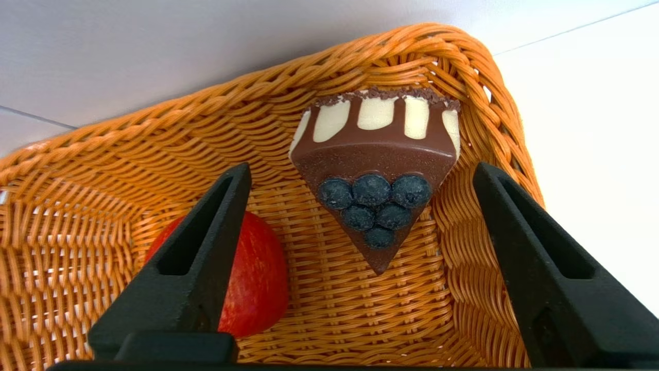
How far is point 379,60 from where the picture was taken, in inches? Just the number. 6.1
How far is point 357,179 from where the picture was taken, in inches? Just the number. 5.6
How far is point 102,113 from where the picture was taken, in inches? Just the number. 7.1
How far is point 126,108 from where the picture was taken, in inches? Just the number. 7.1
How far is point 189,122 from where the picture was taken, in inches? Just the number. 6.9
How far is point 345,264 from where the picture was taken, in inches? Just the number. 8.7
